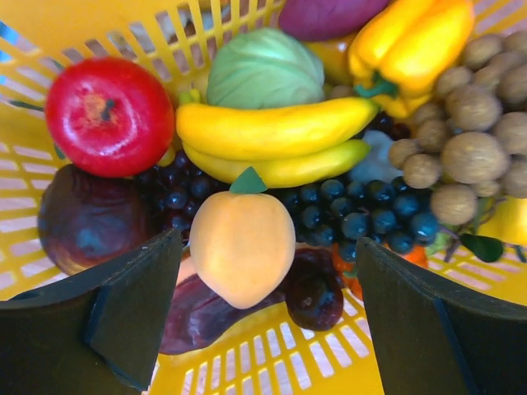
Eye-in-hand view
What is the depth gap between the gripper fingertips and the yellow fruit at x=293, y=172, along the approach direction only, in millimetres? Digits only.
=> 92
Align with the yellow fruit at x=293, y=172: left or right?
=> right
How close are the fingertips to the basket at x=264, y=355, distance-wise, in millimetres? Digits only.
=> 172
